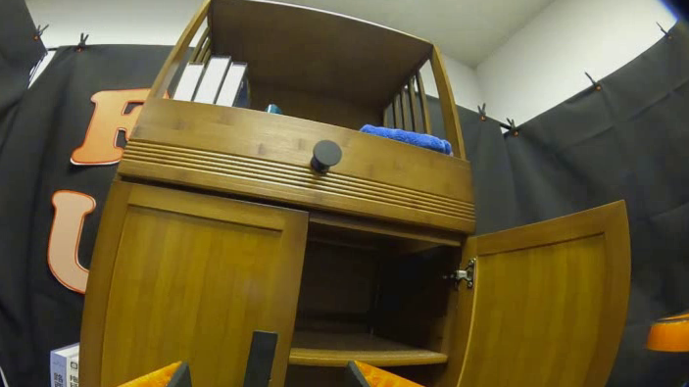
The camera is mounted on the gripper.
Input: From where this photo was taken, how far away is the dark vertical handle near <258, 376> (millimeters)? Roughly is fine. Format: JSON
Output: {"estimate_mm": 314}
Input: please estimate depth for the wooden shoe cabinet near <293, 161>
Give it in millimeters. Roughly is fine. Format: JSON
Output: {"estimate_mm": 443}
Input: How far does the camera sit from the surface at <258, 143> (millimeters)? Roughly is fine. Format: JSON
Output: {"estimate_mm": 438}
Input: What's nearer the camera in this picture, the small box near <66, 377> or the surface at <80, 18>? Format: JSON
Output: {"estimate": "small box near <66, 377>"}
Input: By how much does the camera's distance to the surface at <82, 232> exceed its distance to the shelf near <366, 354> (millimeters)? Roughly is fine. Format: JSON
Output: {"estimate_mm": 177}
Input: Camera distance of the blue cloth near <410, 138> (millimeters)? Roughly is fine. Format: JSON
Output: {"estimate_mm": 552}
